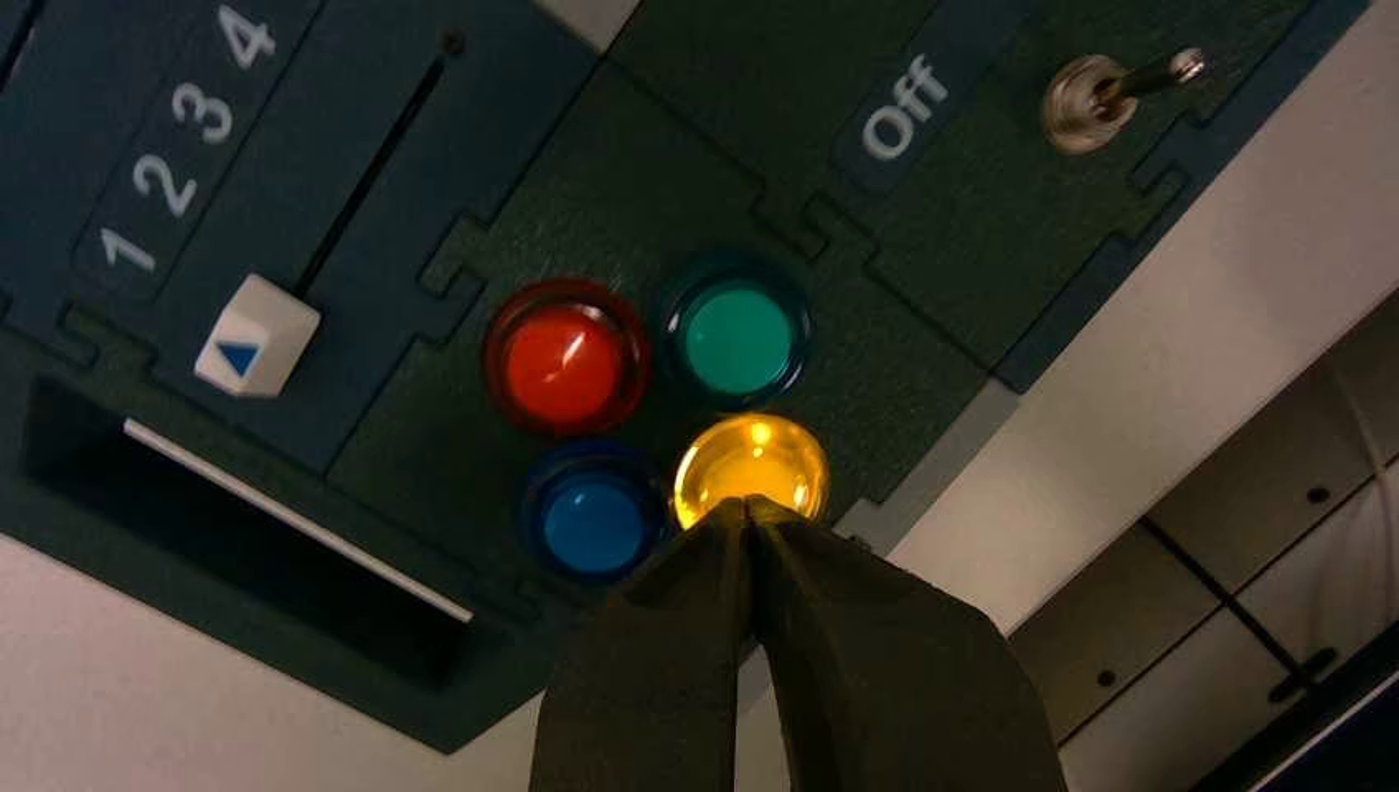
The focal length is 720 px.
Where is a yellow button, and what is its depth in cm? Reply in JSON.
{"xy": [749, 471], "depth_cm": 14.8}
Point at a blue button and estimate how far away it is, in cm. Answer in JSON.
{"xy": [591, 520], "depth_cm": 14.3}
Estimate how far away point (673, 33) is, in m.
0.130
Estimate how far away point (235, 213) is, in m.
0.134
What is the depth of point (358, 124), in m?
0.131
